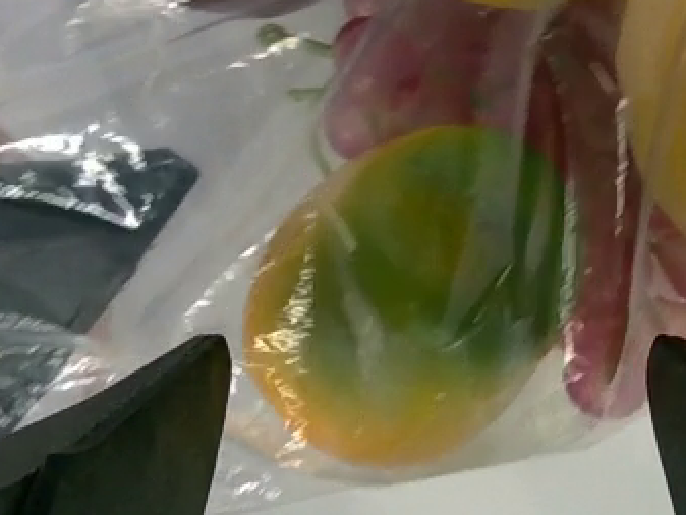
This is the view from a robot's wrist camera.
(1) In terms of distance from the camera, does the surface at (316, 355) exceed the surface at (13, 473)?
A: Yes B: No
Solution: A
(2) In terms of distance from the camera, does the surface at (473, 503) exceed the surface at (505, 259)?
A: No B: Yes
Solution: B
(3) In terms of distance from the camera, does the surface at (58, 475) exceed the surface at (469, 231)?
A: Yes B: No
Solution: B
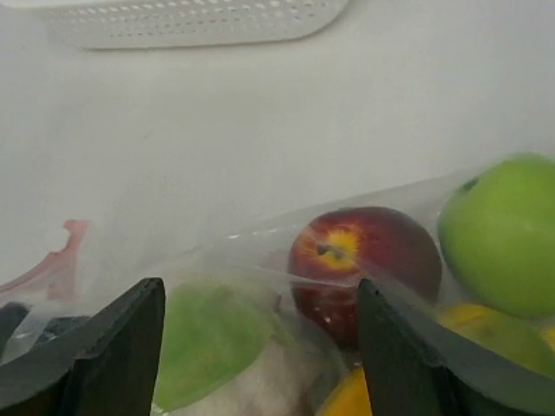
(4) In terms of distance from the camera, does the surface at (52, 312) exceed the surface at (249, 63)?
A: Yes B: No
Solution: B
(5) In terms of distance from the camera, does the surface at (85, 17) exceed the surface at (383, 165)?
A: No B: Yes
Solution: B
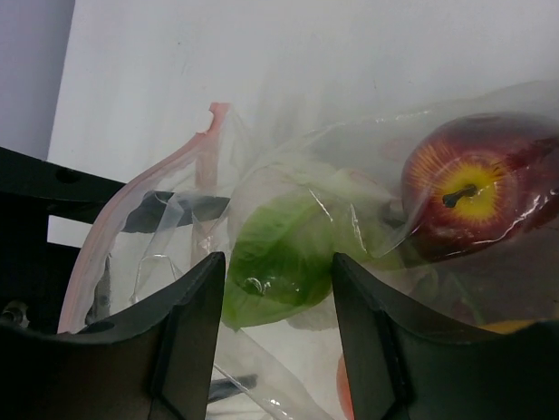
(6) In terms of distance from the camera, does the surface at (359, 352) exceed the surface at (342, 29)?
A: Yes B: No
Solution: B
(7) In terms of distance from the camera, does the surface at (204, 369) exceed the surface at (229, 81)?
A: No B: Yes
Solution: A
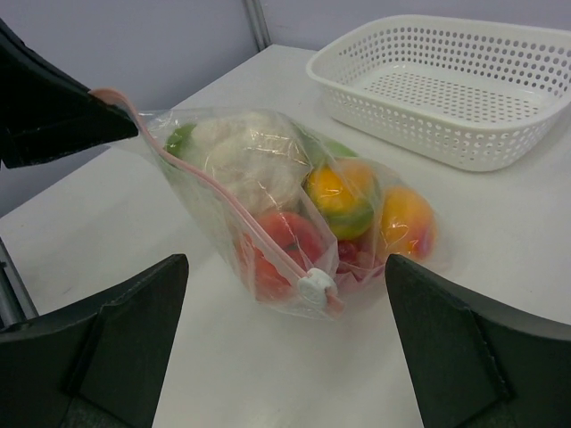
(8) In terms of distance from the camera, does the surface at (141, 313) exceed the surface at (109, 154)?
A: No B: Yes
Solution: A
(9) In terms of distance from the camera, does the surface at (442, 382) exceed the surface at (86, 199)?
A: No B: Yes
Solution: A
